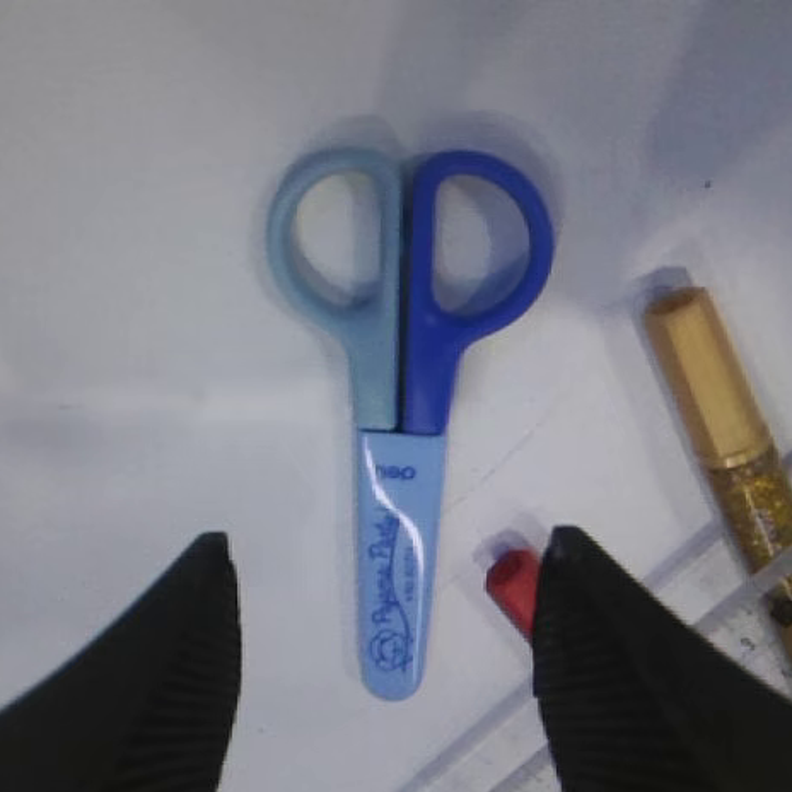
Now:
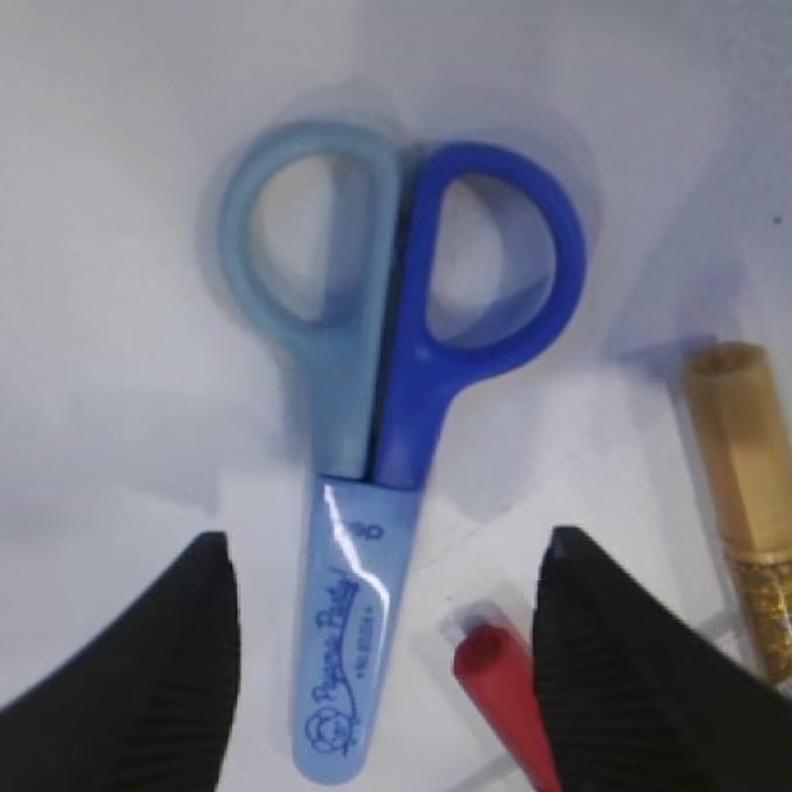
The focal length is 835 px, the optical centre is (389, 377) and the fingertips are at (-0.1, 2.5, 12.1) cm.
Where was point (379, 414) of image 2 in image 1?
[403, 374]
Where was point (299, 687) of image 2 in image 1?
[361, 612]
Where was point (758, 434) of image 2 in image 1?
[709, 360]
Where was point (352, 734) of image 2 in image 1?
[408, 652]
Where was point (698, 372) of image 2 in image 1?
[656, 315]
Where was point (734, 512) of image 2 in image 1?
[699, 428]
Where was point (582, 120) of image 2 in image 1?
[540, 124]
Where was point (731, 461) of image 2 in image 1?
[689, 384]
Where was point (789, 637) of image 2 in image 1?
[759, 529]
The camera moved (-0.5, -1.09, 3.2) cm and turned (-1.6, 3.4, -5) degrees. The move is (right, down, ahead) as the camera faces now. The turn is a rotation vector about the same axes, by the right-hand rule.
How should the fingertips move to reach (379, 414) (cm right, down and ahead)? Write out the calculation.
Match in image 1: (403, 374)
Lens distortion: small
Without the rotation = (403, 374) rotated by (1.6, -3.4, 5) degrees = (355, 350)
Shift in y = 350 - 414 = -64 px
Pixels from centre = 350 - 377 = -27 px
Depth = (focal length × move down - pixels from centre × move ahead) / shift = (835 × (-1.09) - (-27) × 3.2) / (-64) = (-910.15 - (-86.4)) / (-64) = -823.75 / (-64) = 12.9 cm
Right of the camera = (x - centre x) × depth / focal length = (379 - 389) × 12.9 / 835 = -0.2 cm
Down from the camera = (y - centre y) × depth / focal length = (414 - 377) × 12.9 / 835 = 0.6 cm
From the fingertips = (right, down, depth) - fingertips = (-0.2, 0.6, 12.9) - (-0.1, 2.5, 12.1) = (-0.1, -1.9, 0.8) cm
Would closing now pinch that exact spot? no
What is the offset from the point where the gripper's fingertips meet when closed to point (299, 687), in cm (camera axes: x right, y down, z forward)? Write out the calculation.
Match in image 1: (361, 612)
Lens distortion: small
Without the rotation = (361, 612) rotated by (1.6, -3.4, 5) degrees = (292, 583)
Shift in y = 583 - 687 = -104 px
Pixels from centre = 583 - 377 = 206 px
Depth = (focal length × move down - pixels from centre × move ahead) / shift = (835 × (-1.09) - 206 × 3.2) / (-104) = (-910.15 - 659.2) / (-104) = -1569.35 / (-104) = 15.1 cm
Right of the camera = (x - centre x) × depth / focal length = (299 - 389) × 15.1 / 835 = -1.6 cm
Down from the camera = (y - centre y) × depth / focal length = (687 - 377) × 15.1 / 835 = 5.6 cm
From the fingertips = (right, down, depth) - fingertips = (-1.6, 5.6, 15.1) - (-0.1, 2.5, 12.1) = (-1.5, 3.1, 3.0) cm
Would closing now pinch that exact spot? no
